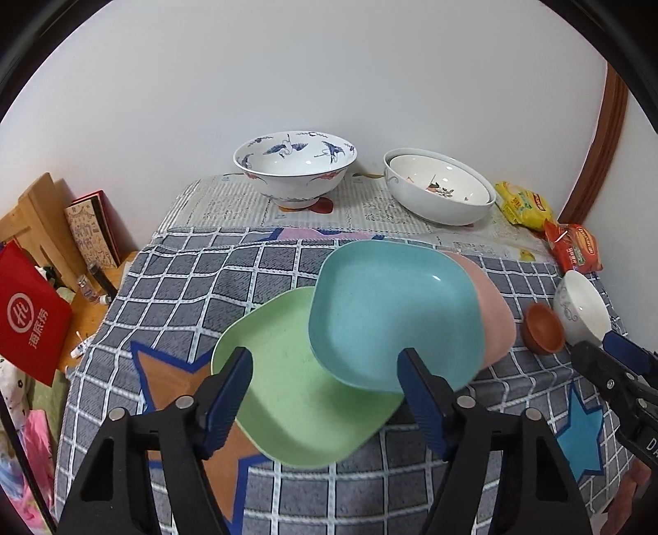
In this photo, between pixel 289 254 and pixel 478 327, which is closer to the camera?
pixel 478 327

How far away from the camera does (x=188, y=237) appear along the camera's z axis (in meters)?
0.32

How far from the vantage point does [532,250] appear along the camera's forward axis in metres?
0.35

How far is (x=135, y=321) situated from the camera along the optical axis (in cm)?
22.1

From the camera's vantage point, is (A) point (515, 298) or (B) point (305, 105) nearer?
(A) point (515, 298)

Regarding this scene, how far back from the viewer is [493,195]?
327 millimetres

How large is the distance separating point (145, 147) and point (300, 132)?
332 mm

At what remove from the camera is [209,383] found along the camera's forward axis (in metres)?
0.08

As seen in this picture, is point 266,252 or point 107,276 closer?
point 266,252

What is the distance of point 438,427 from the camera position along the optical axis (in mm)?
67

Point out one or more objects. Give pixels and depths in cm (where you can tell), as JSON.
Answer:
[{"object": "red bag", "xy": [29, 312]}, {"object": "blue plate", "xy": [395, 308], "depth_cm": 22.3}, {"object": "blue-patterned bowl", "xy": [294, 166], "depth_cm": 40.7}, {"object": "pink plate", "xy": [494, 312], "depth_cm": 23.9}, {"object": "green plate", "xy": [288, 382], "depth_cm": 20.4}]

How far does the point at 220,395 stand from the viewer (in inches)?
2.99

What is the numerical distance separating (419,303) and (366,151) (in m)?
0.34

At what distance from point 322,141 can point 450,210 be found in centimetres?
24.1

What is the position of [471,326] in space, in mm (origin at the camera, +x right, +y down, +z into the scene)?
(122, 34, 184)

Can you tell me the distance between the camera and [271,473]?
156mm

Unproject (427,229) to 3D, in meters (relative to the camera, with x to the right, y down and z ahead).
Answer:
(0.156, -0.087, 0.356)

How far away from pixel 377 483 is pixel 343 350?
11.5 centimetres
